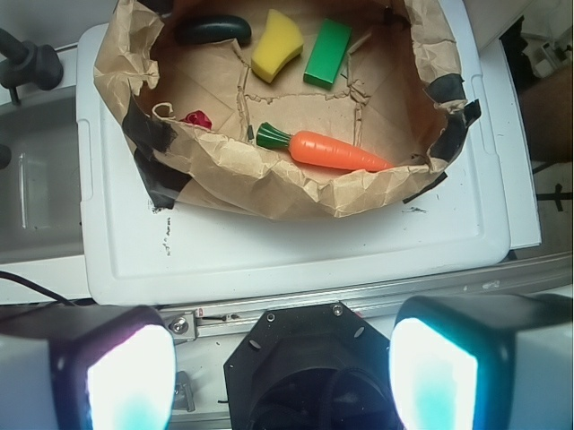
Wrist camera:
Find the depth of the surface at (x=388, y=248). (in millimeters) 272 millimeters
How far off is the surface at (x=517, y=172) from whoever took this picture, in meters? 0.273 meters
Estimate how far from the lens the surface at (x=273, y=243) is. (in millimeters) 275 millimeters
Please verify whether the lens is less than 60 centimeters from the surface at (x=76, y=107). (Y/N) Y
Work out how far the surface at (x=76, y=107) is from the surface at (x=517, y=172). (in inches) 17.5 inches
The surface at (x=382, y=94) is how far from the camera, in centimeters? 28.0 centimeters
